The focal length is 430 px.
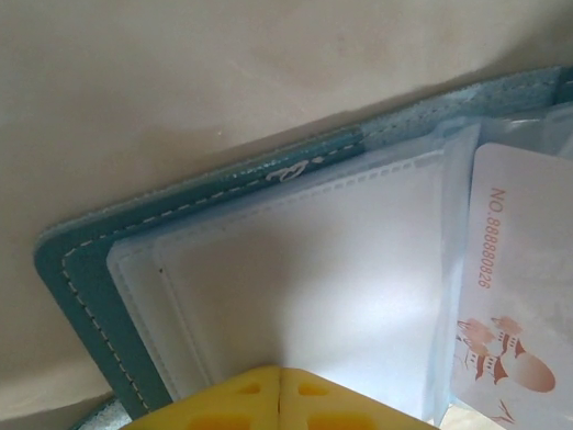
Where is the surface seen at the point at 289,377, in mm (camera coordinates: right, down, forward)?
(1, 32, 83)

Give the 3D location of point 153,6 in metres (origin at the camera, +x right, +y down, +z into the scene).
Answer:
(-0.018, -0.028, 0.059)

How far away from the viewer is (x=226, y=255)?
0.07 meters

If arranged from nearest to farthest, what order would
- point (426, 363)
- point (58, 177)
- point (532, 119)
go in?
point (58, 177), point (532, 119), point (426, 363)

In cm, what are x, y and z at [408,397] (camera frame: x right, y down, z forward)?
(3.3, 4.9, 11.4)

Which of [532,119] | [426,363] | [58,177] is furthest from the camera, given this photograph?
[426,363]

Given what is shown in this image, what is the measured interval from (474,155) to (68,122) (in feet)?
0.23

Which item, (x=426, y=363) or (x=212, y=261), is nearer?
(x=212, y=261)

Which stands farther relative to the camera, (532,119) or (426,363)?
(426,363)

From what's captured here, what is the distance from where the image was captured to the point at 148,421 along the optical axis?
66mm

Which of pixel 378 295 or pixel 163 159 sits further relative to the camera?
pixel 378 295

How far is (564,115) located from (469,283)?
0.04m

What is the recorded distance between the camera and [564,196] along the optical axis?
7.5cm

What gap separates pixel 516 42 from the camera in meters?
0.09

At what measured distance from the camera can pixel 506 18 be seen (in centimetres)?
8.2

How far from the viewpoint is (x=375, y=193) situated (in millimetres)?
80

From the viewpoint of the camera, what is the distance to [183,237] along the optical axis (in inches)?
2.77

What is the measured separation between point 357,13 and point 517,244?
0.05m

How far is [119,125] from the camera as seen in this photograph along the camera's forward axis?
0.06m

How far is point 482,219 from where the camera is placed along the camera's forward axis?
0.09 metres

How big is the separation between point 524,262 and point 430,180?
2.5 centimetres

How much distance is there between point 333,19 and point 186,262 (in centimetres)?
4.6

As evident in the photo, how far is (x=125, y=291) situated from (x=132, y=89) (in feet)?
0.11
